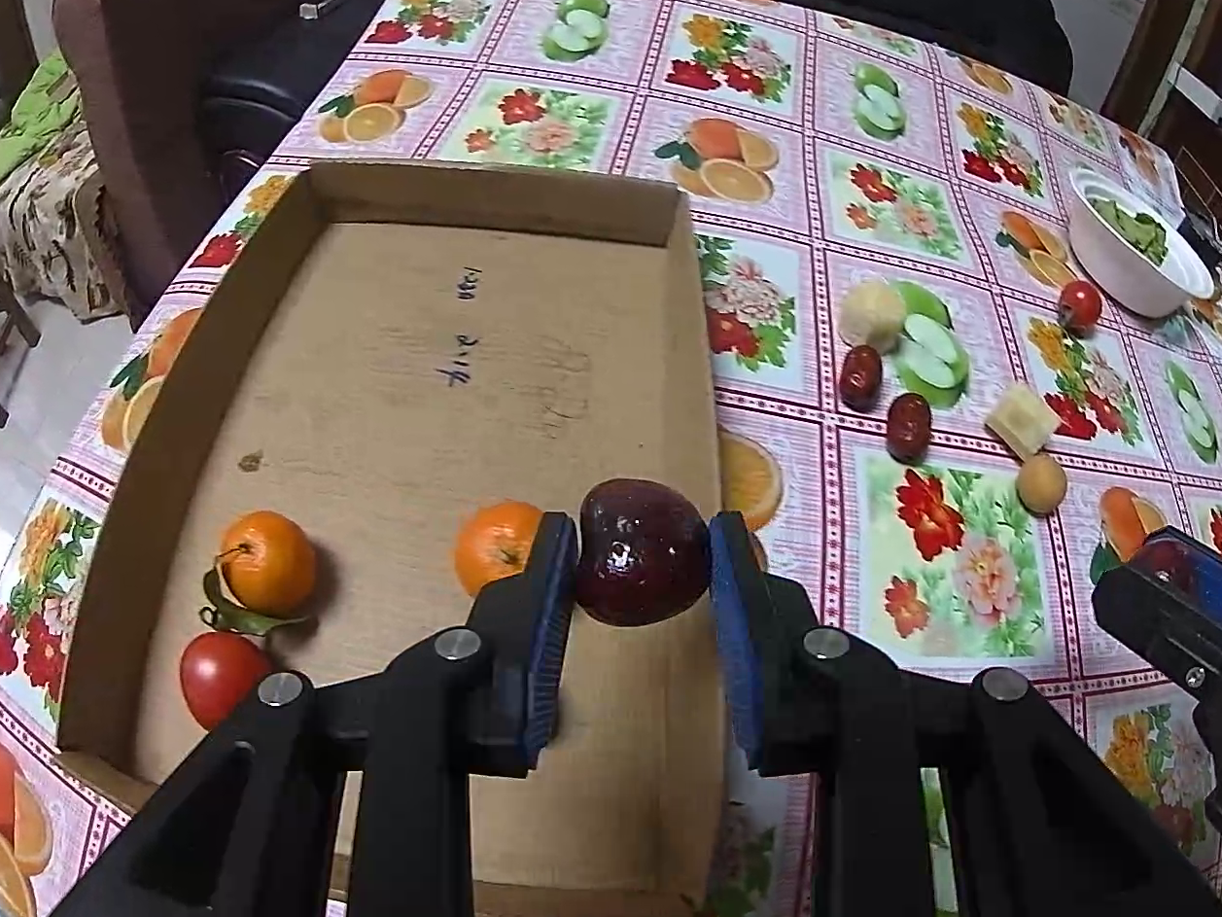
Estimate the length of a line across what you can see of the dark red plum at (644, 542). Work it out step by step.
Actual size ≈ 3.0 cm
Edge pixels: (639, 628), (648, 480)
Size in pixels = √((648 - 639)² + (628 - 480)²) = 148 px
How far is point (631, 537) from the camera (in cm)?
11.1
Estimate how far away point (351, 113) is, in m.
0.35
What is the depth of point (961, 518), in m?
0.23
